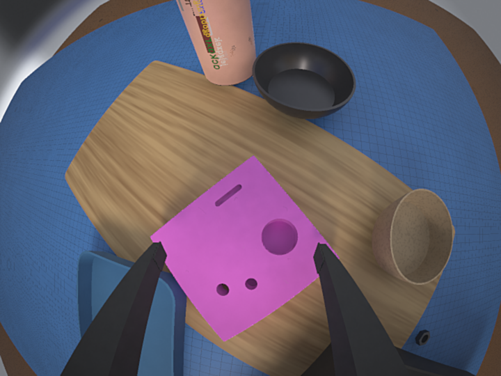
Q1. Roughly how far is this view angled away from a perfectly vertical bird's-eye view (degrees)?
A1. 16°

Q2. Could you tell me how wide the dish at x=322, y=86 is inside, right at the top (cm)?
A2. 10 centimeters

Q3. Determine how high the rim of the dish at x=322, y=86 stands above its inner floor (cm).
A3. 3 centimeters

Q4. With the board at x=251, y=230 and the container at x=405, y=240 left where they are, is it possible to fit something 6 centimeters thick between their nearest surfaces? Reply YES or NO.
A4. NO

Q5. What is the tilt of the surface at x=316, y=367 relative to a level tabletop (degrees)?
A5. 90°

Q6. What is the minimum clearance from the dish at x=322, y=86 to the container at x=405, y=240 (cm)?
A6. 9 centimeters

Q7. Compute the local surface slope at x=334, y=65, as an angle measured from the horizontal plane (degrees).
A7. 70°

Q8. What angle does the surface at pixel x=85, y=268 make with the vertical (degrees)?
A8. 0°

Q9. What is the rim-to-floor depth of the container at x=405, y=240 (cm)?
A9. 3 centimeters

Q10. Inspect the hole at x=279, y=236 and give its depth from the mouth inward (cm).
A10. 2 centimeters

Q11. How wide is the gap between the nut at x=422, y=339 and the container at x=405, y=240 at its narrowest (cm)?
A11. 8 centimeters

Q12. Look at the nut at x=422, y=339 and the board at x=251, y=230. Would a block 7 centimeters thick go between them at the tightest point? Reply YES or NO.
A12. YES

